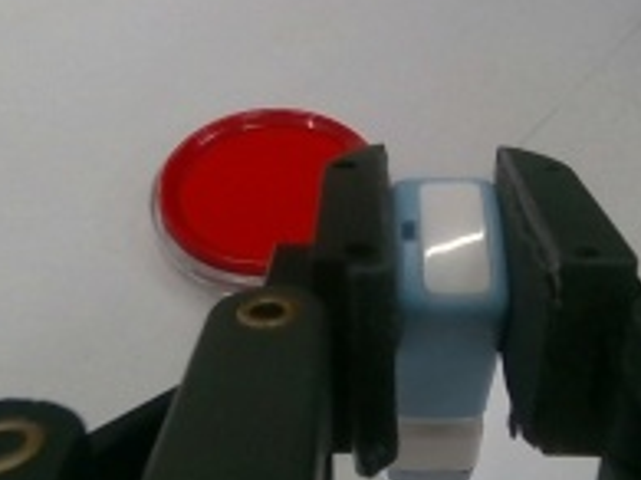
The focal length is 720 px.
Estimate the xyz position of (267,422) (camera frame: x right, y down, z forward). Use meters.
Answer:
(-0.004, 0.016, 0.062)

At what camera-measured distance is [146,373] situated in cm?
21.1

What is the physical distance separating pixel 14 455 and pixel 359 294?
0.039 meters

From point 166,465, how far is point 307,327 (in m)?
0.023

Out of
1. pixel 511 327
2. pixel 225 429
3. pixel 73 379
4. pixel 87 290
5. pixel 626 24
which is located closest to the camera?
pixel 225 429

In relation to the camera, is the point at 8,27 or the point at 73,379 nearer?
the point at 73,379

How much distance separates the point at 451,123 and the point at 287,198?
8.4 centimetres

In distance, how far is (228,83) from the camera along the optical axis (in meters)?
0.301

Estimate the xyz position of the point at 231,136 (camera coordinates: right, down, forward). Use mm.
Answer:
(-30, -36, 259)

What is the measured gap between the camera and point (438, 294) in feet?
0.312

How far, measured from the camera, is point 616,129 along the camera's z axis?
0.281 m

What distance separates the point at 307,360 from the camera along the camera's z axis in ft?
0.233

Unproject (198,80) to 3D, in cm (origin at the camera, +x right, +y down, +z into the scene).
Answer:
(-4.9, -6.5, 30.2)

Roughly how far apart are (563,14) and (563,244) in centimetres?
29.1

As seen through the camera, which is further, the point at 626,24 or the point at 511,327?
the point at 626,24

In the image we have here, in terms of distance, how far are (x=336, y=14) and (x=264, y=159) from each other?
11.5 cm

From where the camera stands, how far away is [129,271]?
237 mm

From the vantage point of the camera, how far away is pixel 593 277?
79 millimetres

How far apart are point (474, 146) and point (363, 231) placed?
19.6 cm

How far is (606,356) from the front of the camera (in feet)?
0.270

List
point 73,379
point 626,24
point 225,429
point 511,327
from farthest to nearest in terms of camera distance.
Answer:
point 626,24
point 73,379
point 511,327
point 225,429

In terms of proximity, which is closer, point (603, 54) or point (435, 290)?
point (435, 290)

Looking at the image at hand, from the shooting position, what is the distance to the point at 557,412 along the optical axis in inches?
3.36
